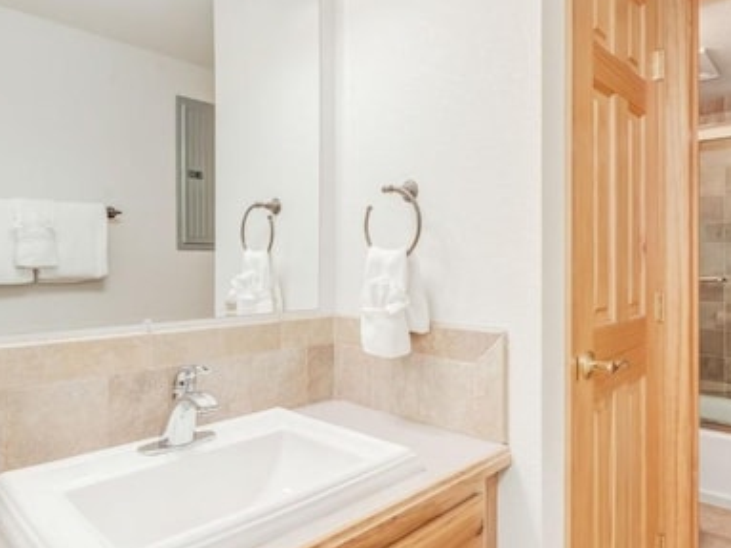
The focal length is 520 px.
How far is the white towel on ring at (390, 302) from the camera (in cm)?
126.5
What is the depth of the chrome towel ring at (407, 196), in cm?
131.6
